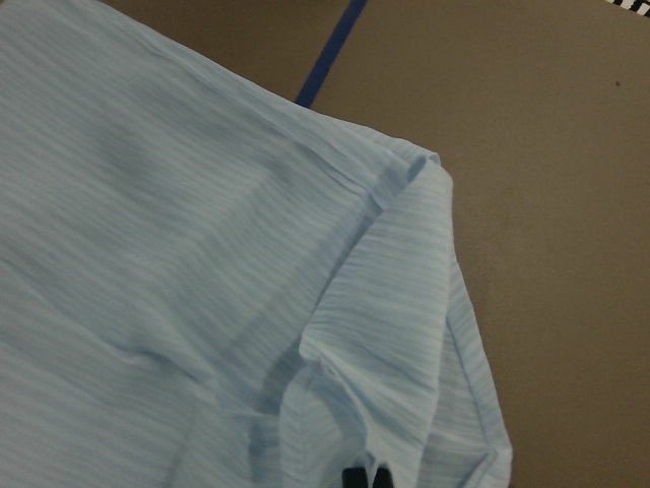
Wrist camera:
What depth would a depth sensor at the camera report for the point at column 438, row 260?
Options: 14.3cm | 30.9cm | 21.0cm
Answer:
21.0cm
Please verify whether the lens is less than 10cm from the point at column 279, row 154.
Options: Yes | No
Answer:
No
Let me check the distance from the point at column 305, row 35 to the point at column 359, row 360.
Options: 13.5cm | 20.9cm
Answer:
20.9cm
